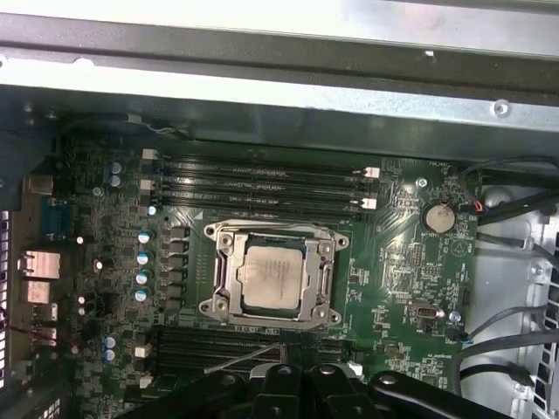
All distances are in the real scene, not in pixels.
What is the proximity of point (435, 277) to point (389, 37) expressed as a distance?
0.204 meters

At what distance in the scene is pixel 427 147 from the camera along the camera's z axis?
20.4 centimetres

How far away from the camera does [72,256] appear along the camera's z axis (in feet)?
0.777

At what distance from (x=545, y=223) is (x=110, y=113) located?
1.037 feet

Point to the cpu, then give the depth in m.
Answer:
[275,277], 0.244 m

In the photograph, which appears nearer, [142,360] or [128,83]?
[128,83]

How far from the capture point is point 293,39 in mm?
94

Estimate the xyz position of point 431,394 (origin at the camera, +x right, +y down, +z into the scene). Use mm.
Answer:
(45, 52, 100)

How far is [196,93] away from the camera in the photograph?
96mm

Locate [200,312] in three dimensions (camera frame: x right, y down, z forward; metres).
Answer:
(-0.057, 0.072, 0.255)

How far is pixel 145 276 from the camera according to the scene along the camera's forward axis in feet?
0.801

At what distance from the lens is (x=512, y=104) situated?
0.096 meters

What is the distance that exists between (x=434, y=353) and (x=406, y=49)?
23.6 cm

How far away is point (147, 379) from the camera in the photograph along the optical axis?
238 mm

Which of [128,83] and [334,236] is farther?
[334,236]

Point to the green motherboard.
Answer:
(410,262)

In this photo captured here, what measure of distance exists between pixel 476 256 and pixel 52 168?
12.48 inches

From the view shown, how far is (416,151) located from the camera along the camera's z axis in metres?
0.221
